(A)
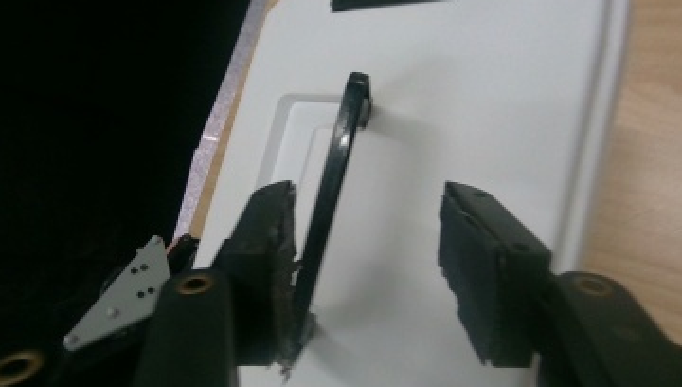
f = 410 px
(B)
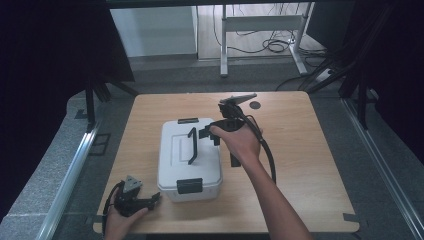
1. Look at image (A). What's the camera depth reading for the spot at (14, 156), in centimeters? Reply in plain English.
87.0 cm.
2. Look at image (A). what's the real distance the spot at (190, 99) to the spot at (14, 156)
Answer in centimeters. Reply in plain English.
Close to 44.9 cm.
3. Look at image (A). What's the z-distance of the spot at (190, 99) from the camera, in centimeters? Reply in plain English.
Approximately 117.0 cm.
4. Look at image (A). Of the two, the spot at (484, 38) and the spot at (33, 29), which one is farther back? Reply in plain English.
The spot at (33, 29), by depth.
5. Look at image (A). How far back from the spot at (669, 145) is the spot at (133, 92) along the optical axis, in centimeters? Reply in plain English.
That's about 79.9 cm.
